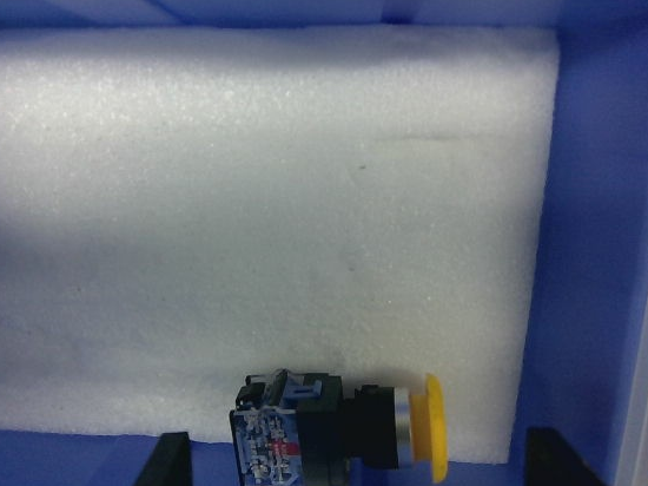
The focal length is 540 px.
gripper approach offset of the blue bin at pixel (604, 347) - 2.1 cm
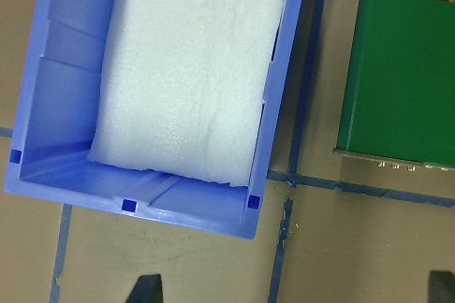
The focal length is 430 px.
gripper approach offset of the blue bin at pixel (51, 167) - 21.8 cm
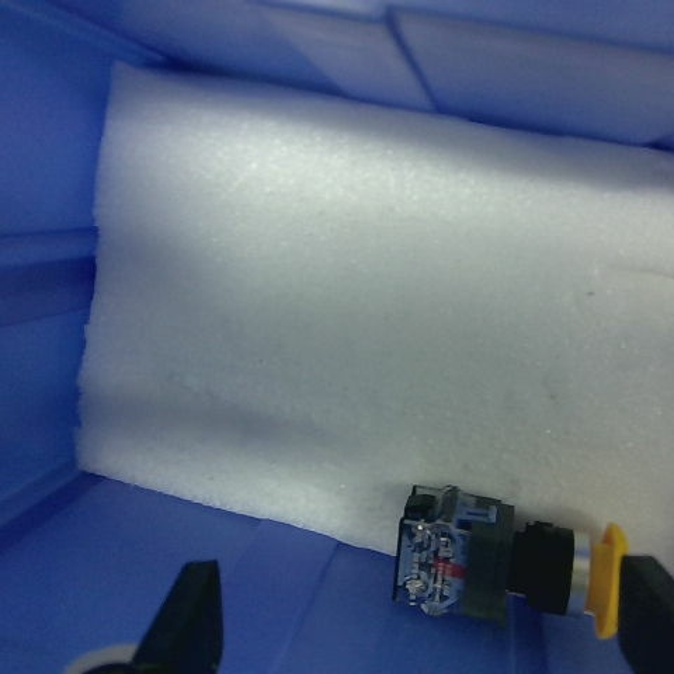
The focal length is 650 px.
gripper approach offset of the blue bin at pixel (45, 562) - 5.8 cm
